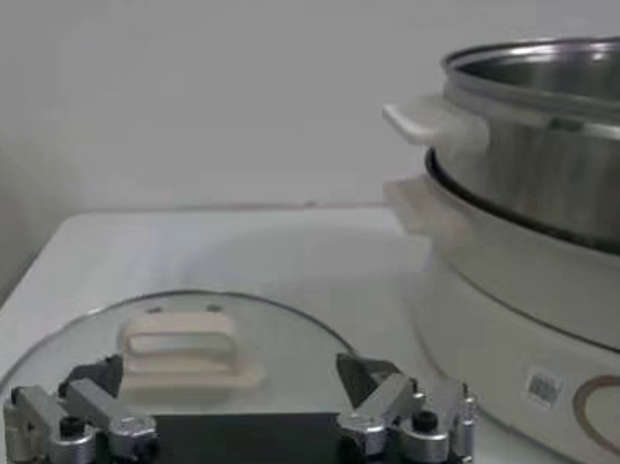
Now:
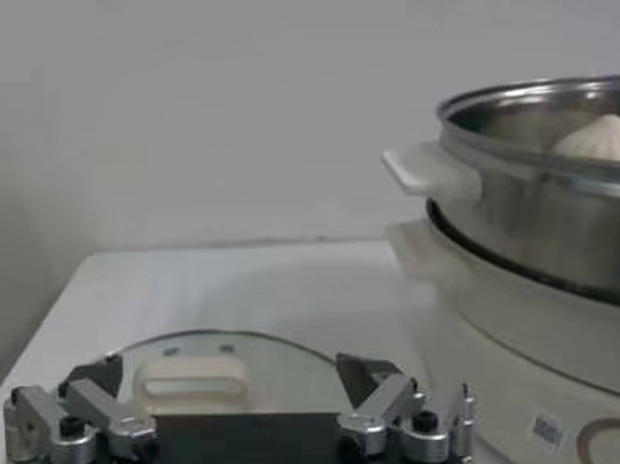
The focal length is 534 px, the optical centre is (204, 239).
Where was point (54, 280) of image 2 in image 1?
[32, 241]
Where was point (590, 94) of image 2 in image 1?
[596, 55]
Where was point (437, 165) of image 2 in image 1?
[442, 115]
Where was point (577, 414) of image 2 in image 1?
[575, 372]
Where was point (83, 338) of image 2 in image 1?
[63, 297]
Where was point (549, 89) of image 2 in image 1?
[555, 49]
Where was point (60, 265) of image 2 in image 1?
[39, 226]
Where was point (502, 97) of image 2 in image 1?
[508, 55]
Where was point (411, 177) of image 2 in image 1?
[415, 126]
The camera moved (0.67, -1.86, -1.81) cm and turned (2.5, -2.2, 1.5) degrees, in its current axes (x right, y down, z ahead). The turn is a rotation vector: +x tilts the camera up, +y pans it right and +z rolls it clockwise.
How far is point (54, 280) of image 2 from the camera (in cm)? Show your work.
In image 1: (32, 241)
Lens distortion: small
With the camera's turn undone = (32, 241) rotated by (-2.5, 2.2, -1.5) degrees = (55, 268)
Shift in y = 268 - 280 = -12 px
Pixels from centre = 268 - 239 = 29 px
Depth = (focal length * move down - pixels from centre * move ahead) / shift = (534 * (-1.86) - 29 * (-1.81)) / (-12) = (-993.24 - (-52.49)) / (-12) = -940.75 / (-12) = 78.4 cm
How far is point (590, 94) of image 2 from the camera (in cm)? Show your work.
In image 1: (596, 55)
Lens distortion: small
With the camera's turn undone = (596, 55) rotated by (-2.5, 2.2, -1.5) degrees = (618, 65)
Shift in y = 65 - 94 = -29 px
Pixels from centre = 65 - 239 = -174 px
Depth = (focal length * move down - pixels from centre * move ahead) / shift = (534 * (-1.86) - (-174) * (-1.81)) / (-29) = (-993.24 - 314.94) / (-29) = -1308.18 / (-29) = 45.1 cm
